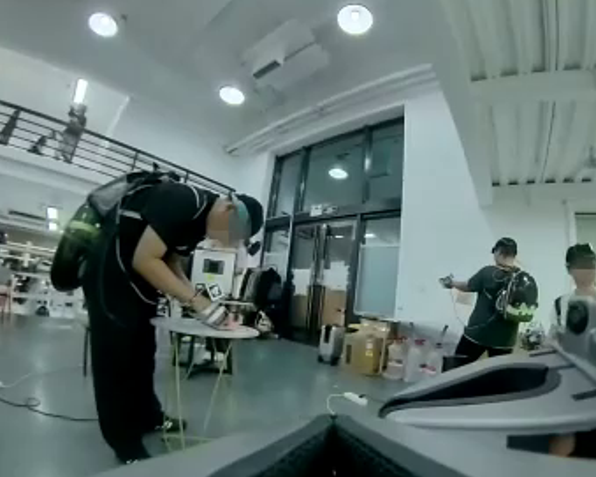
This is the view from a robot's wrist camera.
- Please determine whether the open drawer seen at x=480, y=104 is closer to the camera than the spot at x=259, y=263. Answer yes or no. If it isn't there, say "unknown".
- unknown
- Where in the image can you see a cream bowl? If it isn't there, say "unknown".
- unknown
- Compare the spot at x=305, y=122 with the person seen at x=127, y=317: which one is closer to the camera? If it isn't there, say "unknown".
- the person seen at x=127, y=317
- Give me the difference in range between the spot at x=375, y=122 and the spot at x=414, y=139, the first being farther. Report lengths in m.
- approximately 0.74 m
